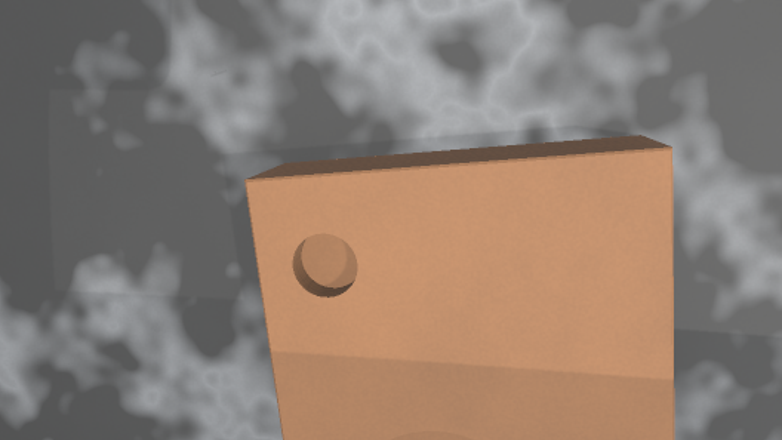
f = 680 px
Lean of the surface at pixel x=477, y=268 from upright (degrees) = 90°
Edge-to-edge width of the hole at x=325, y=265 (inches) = 0.5 in
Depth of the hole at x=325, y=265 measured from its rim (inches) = 0.3 in
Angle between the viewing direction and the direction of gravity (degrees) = 14°
